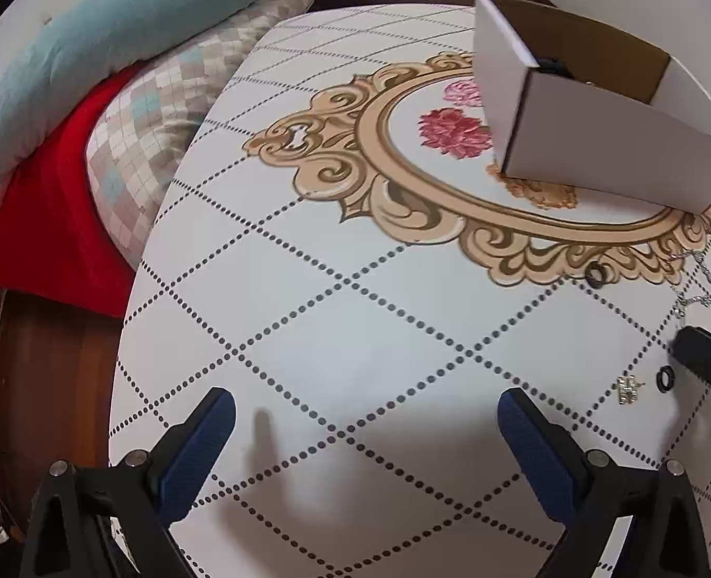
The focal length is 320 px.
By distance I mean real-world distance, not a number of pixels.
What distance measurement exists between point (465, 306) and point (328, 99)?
170 mm

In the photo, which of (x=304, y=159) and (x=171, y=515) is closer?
(x=171, y=515)

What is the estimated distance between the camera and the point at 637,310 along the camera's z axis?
0.379 ft

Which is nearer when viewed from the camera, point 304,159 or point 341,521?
point 341,521

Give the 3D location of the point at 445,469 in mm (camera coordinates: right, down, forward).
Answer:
(36, 72, 110)

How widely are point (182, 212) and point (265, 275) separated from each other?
0.08 metres

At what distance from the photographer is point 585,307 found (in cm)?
12.2

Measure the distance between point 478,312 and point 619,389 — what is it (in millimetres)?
81

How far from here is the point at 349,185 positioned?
0.17 m

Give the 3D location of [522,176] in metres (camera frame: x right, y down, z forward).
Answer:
(0.090, -0.061, 0.149)

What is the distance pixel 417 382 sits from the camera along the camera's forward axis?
125 mm

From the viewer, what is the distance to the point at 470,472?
0.11m

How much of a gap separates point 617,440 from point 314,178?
206mm

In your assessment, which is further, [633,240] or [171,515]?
[633,240]

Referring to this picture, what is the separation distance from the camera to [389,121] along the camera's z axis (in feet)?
0.59

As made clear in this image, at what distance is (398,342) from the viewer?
13.2 centimetres

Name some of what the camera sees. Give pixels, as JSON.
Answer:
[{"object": "blue duvet", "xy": [117, 30]}]

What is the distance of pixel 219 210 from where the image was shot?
0.573 ft
